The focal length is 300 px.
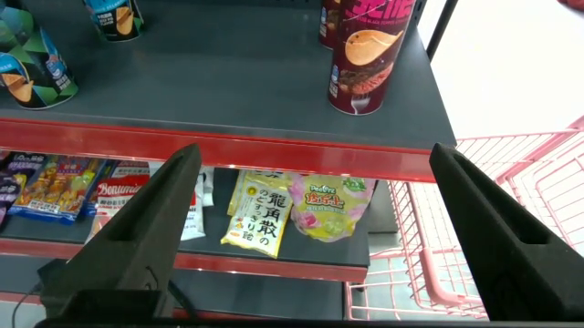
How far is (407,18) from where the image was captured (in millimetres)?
258

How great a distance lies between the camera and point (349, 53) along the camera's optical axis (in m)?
0.286

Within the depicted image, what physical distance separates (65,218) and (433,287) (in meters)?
0.773

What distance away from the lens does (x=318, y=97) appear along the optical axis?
1.181ft

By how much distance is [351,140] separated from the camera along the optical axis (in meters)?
0.322

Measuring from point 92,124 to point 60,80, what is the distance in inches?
2.42

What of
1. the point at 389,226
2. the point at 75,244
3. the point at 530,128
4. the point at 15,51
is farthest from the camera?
the point at 530,128

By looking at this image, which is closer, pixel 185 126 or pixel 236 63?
pixel 185 126

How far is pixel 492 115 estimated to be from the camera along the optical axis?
1.801m

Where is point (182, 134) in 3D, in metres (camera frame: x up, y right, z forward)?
(0.036, -0.117, 0.328)

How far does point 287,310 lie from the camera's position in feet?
3.219

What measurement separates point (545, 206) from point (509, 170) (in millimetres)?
103

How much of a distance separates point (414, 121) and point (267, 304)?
85.1 centimetres

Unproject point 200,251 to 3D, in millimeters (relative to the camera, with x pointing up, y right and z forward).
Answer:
(-190, -198, 676)

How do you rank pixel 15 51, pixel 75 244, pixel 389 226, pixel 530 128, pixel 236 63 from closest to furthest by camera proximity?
pixel 15 51, pixel 236 63, pixel 75 244, pixel 389 226, pixel 530 128

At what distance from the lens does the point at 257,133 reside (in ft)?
1.080

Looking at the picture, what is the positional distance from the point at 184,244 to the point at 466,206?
66.9cm

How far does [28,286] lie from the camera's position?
3.289 ft

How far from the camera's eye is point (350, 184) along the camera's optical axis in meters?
0.573

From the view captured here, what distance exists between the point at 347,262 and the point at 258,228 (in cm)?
21.2

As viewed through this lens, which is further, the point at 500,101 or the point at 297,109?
the point at 500,101

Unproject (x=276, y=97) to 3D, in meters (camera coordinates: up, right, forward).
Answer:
(0.084, -0.014, 0.360)

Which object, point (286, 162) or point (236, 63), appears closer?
point (286, 162)
